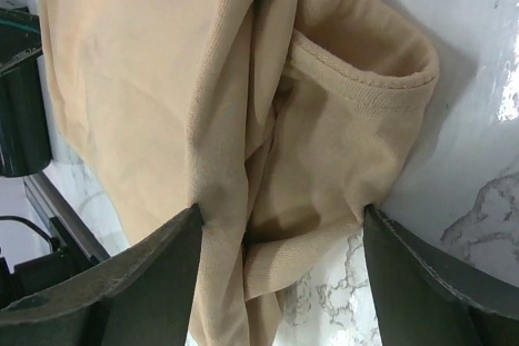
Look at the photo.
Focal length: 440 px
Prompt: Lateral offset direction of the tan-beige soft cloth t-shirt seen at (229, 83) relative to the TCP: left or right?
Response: Pretty sure it's left.

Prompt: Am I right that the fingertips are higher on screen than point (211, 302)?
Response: Yes.

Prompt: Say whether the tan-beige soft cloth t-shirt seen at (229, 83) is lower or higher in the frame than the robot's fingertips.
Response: In the frame, the tan-beige soft cloth t-shirt seen at (229, 83) appears higher than the robot's fingertips.

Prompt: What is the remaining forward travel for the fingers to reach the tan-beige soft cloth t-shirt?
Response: I'd say 2.2 cm.

